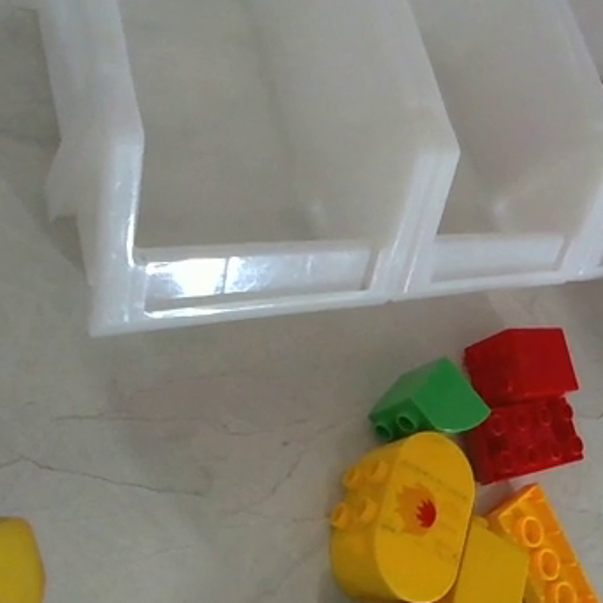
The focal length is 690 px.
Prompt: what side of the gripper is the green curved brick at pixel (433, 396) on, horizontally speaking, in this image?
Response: Right.

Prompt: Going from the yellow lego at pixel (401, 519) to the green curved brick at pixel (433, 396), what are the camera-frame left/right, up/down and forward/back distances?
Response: Right by 1cm, up by 4cm and forward by 3cm.

